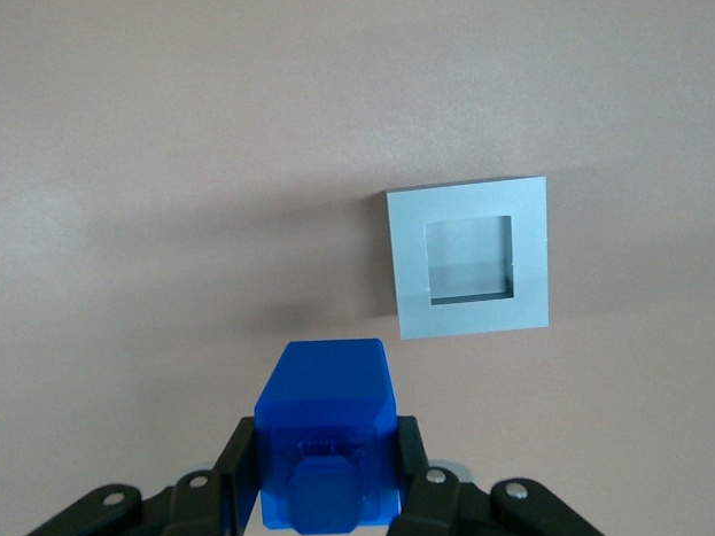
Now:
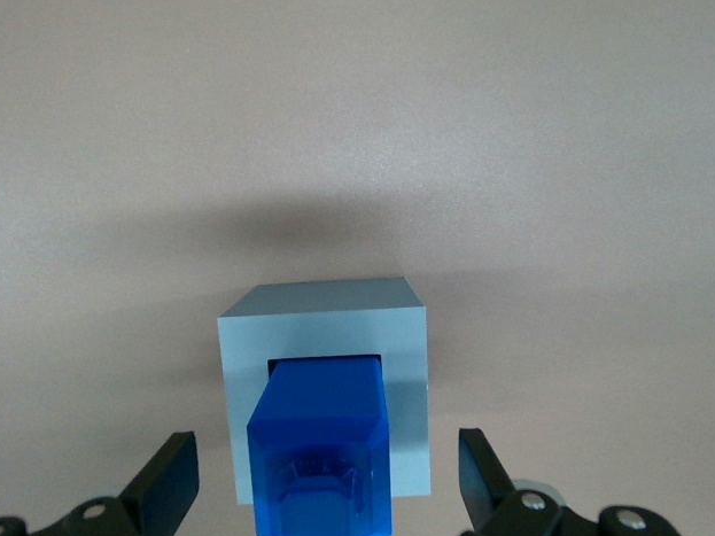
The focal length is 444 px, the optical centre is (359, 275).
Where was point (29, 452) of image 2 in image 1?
[208, 328]
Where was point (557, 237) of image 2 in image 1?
[639, 134]
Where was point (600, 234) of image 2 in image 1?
[678, 130]
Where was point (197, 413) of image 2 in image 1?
[339, 293]
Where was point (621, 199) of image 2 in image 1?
[698, 97]
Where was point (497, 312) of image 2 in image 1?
[587, 201]
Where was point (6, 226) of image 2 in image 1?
[188, 145]
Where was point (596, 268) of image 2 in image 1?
[673, 160]
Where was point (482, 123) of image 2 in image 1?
[576, 38]
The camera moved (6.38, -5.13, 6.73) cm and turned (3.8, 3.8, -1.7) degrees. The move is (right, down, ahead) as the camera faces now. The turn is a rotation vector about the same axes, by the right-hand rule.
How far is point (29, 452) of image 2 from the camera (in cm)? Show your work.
Same point in image 1: (208, 328)
Lens distortion: small
Without the rotation = (208, 328) rotated by (-3.8, -3.8, 1.7) degrees = (171, 355)
Parallax in x = 171 − 29 = 142 px
Pixels from centre = 171 − 359 = -188 px
Depth = (focal length × move right − pixels from centre × move ahead) ÷ parallax = (444 × 6.38 − (-188) × 6.73) ÷ 142 = (2832.72 − (-1265.24)) ÷ 142 = 4097.96 ÷ 142 = 28.9 cm
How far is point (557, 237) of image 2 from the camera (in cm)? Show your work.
Same point in image 1: (639, 134)
Lens distortion: small
Without the rotation = (639, 134) rotated by (-3.8, -3.8, 1.7) degrees = (598, 178)
Parallax in y = 178 − 237 = -59 px
Pixels from centre = 178 − 275 = -97 px
Depth = (focal length × move down − pixels from centre × move ahead) ÷ parallax = (444 × (-5.13) − (-97) × 6.73) ÷ (-59) = (-2277.72 − (-652.81)) ÷ (-59) = -1624.91 ÷ (-59) = 27.5 cm
